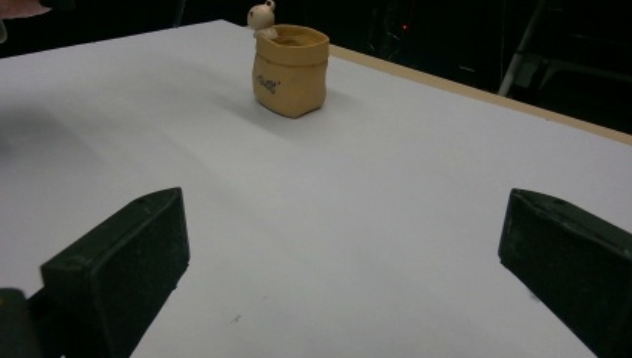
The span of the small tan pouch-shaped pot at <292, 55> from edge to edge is 76 mm.
